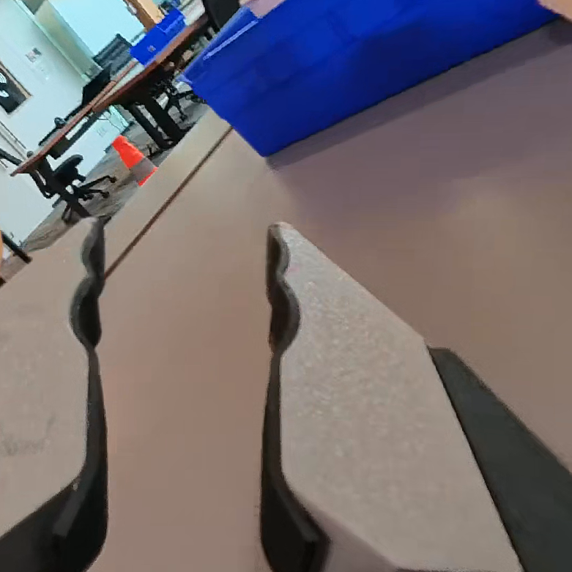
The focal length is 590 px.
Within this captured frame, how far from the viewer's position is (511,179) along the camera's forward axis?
0.934ft

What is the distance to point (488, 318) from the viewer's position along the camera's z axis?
0.750ft

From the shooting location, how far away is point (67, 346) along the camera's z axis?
0.291 ft

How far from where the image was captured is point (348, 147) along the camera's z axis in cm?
42.6

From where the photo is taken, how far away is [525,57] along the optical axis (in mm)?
363

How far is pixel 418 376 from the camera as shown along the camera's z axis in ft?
0.303

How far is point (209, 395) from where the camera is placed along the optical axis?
30.1cm
